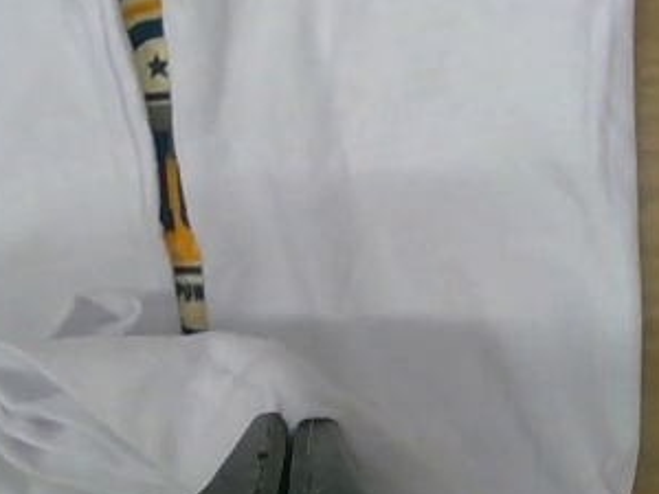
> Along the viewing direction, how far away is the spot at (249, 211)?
Roughly 10.4in from the viewpoint.
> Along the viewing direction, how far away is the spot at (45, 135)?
Roughly 11.1in from the viewpoint.
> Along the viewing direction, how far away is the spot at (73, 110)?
Roughly 11.0in from the viewpoint.
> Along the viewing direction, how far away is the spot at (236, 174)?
Roughly 10.5in from the viewpoint.
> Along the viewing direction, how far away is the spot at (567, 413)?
Roughly 9.3in from the viewpoint.
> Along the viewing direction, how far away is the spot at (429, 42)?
Roughly 9.7in from the viewpoint.
